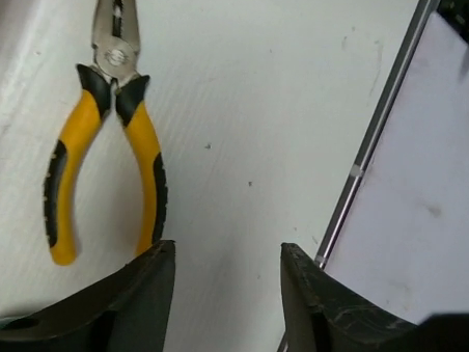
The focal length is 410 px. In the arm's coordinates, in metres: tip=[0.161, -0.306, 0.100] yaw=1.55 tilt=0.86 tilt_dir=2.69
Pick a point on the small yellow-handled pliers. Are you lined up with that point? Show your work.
Small yellow-handled pliers: at (116, 41)
Where the gripper would land if lowered straight down: (167, 220)
Error right in the picture ~ -0.025 m
Error up in the picture ~ 0.091 m
Picture right, in the arm's axes = (cos(yaw), sin(yaw)) = (cos(1.55), sin(1.55)) = (0.021, 1.000)
Picture up, in the arm's axes = (-sin(yaw), cos(yaw)) = (-1.000, 0.021)
Move = error right * picture right + error up * picture up = -0.025 * (0.021, 1.000) + 0.091 * (-1.000, 0.021) = (-0.092, -0.023) m
New position = tip + move = (0.161, -0.306) + (-0.092, -0.023) = (0.069, -0.329) m
Length of the move = sqrt((-0.092)**2 + (-0.023)**2) = 0.095 m
Lined up (within 0.02 m)? 0.095 >= 0.02, so no
